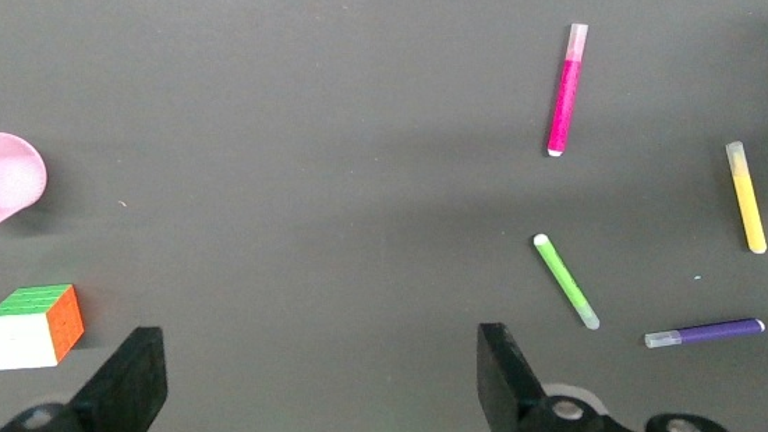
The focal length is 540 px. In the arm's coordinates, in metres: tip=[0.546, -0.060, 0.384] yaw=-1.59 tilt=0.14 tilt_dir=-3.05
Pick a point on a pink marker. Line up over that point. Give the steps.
Pink marker: at (565, 108)
Where the gripper would land: (339, 130)
Gap right in the image ~ 0.224 m
Gap up in the image ~ 0.019 m
Image right, in the arm's axes = (cos(yaw), sin(yaw)) = (cos(-1.59), sin(-1.59)) = (-0.019, -1.000)
Image up, in the arm's axes = (-sin(yaw), cos(yaw)) = (1.000, -0.019)
Move = gap right * image right + gap up * image up = 0.224 * (-0.019, -1.000) + 0.019 * (1.000, -0.019) = (0.015, -0.224) m
Goal = tip + move = (0.546, -0.060) + (0.015, -0.224) = (0.561, -0.284) m
Length of the move = sqrt(0.015**2 + (-0.224)**2) = 0.225 m
Lined up to begin with (within 0.02 m)? 0.225 >= 0.02, so no
